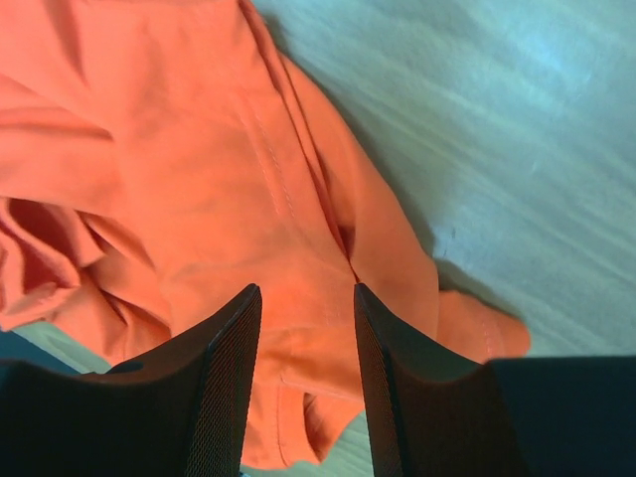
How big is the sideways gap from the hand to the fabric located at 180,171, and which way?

left by 5.4 centimetres

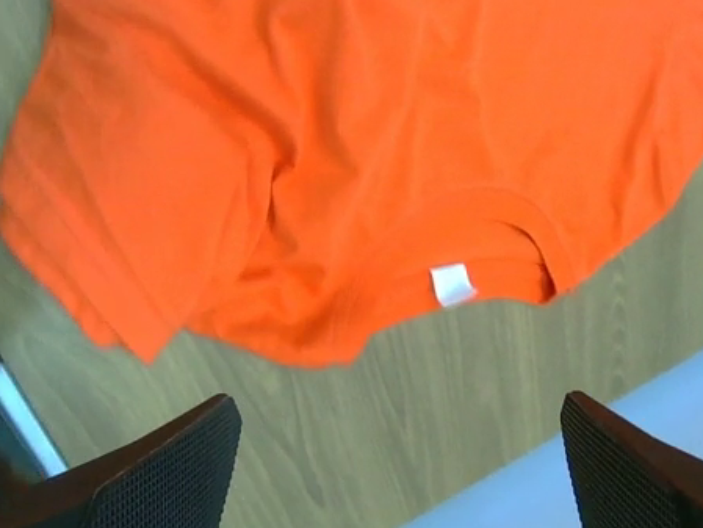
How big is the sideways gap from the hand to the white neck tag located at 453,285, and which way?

right by 2.9 centimetres

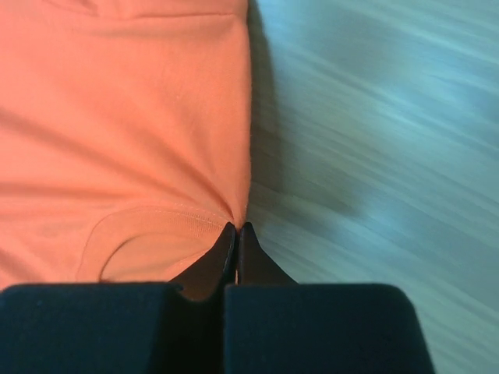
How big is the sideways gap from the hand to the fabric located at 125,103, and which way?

left by 6.1 centimetres

